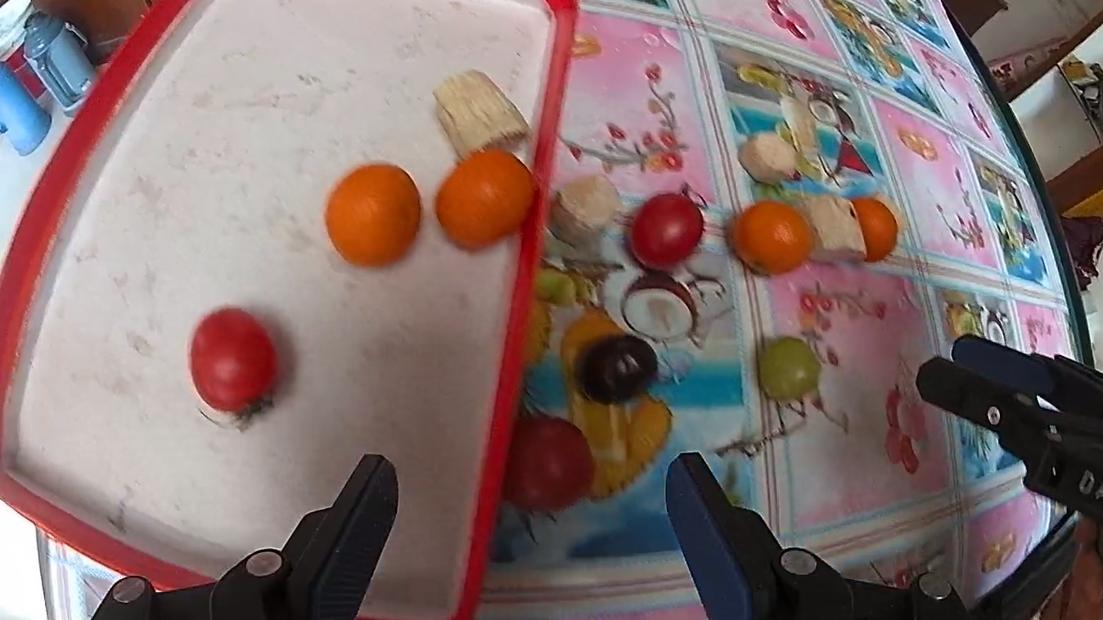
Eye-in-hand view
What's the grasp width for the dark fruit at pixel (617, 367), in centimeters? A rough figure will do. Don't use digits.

Three centimetres.

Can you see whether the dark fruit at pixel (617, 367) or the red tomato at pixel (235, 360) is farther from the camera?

The dark fruit.

